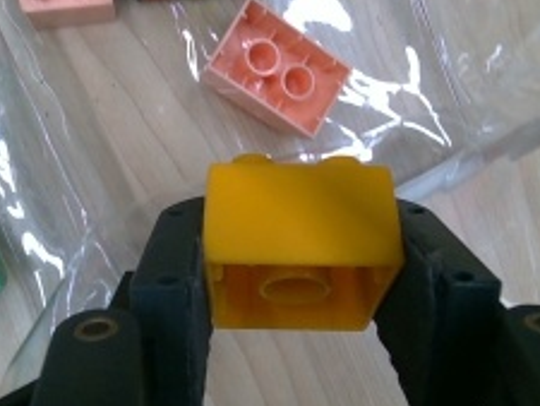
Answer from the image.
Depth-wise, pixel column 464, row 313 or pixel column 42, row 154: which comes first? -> I'd say pixel column 464, row 313.
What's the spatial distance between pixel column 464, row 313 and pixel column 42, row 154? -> 17.1 centimetres or so.
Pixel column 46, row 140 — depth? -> Its depth is about 19.5 centimetres.
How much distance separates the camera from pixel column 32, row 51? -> 19.4 centimetres, roughly.
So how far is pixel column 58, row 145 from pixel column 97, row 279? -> approx 5.4 centimetres
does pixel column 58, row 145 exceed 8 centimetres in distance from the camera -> yes
